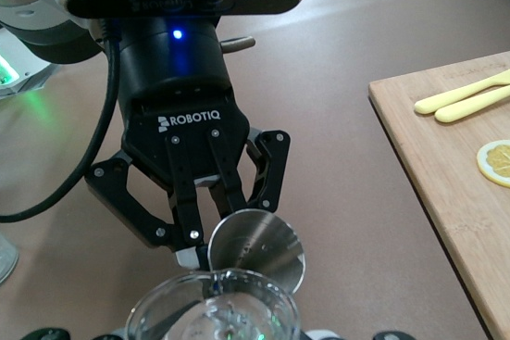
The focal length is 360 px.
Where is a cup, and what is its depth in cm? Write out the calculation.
Location: (212, 335)
Endpoints: (124, 335), (298, 335)
Apparent size = 298 - 124 = 174 px
True size ≈ 5.2 cm
Depth = focal length * true size / apparent size = 360 * 5.2 / 174 = 10.8 cm
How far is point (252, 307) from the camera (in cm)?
12.2
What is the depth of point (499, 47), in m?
0.470
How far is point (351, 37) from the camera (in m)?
0.589
